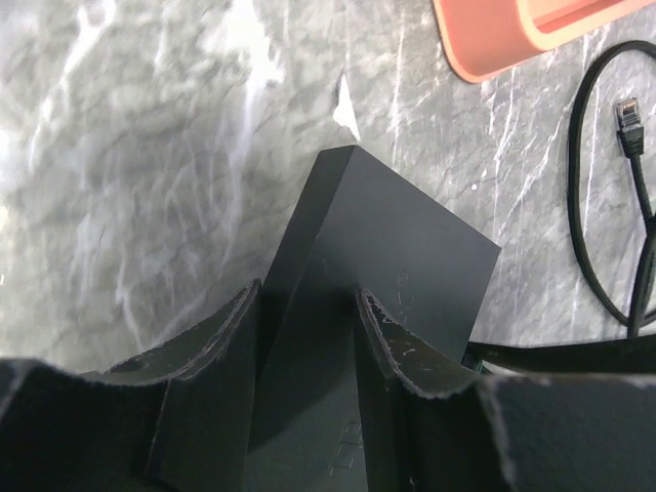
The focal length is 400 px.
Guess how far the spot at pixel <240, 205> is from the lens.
Approximately 0.150m.
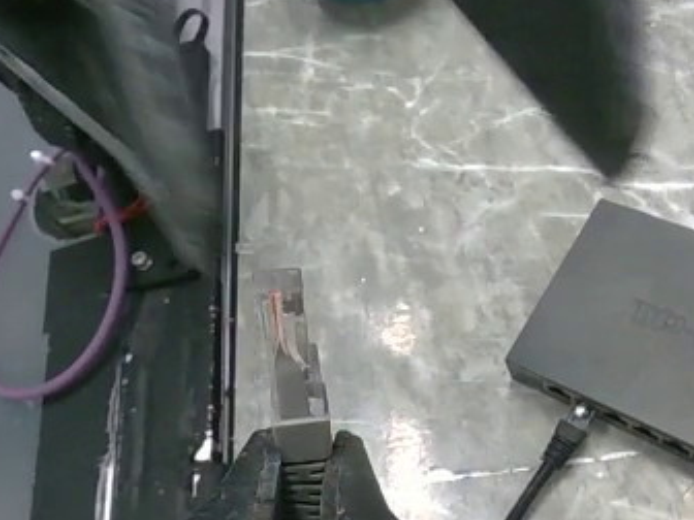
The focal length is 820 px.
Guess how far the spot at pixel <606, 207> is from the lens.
Approximately 0.418m.
